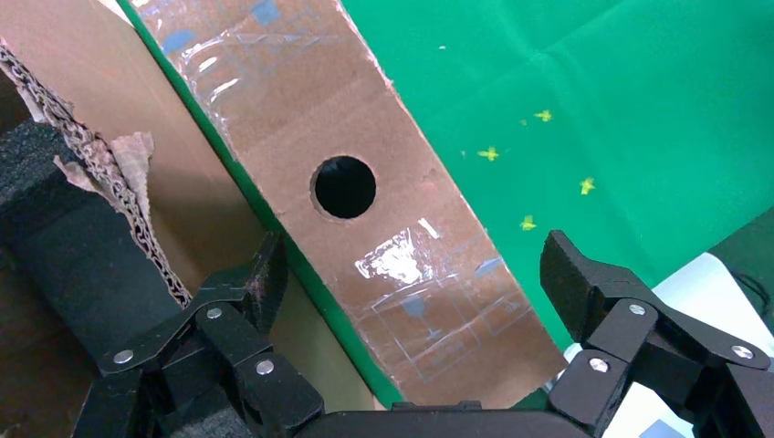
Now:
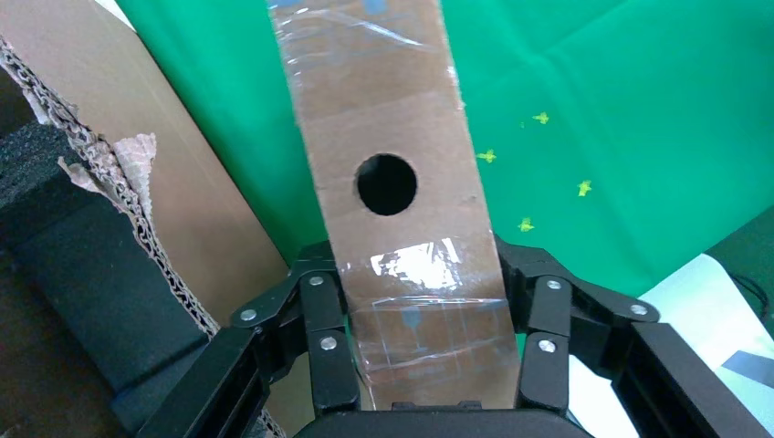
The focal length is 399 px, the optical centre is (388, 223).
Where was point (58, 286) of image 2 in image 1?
[57, 284]
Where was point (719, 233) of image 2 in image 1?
[722, 232]
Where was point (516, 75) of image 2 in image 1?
[518, 72]
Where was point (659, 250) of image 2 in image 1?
[661, 249]
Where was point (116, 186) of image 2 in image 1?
[113, 185]
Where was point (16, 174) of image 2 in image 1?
[14, 172]
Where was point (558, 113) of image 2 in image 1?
[560, 110]
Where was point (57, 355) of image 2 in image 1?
[57, 354]
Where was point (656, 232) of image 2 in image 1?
[659, 230]
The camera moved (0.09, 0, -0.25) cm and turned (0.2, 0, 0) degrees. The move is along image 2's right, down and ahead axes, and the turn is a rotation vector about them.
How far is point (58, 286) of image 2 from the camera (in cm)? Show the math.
In image 1: (57, 284)
Lens distortion: small
Without the rotation = (57, 284) rotated by (-0.2, 0, 0) degrees = (57, 285)
Disparity in x = 57 - 58 = -1 px, too small to triangulate
Depth ~ 29.1 cm
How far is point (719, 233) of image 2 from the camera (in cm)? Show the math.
In image 1: (722, 232)
Lens distortion: small
Without the rotation = (722, 232) rotated by (-0.2, 0, 0) degrees = (722, 233)
Disparity in x = 722 - 719 = 3 px, too small to triangulate
Depth ~ 44.0 cm
